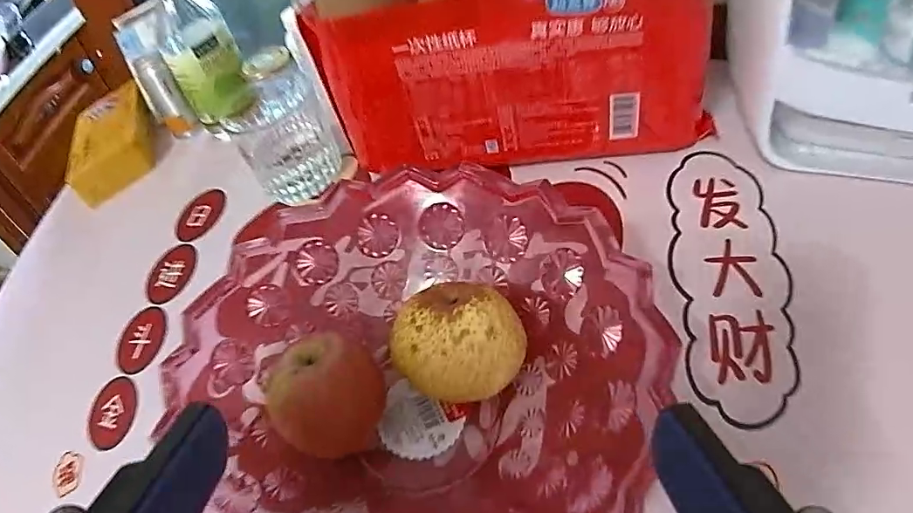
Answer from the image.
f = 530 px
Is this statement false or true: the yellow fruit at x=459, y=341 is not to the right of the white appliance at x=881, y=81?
True.
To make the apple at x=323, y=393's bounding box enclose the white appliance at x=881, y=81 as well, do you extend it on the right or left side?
Right.
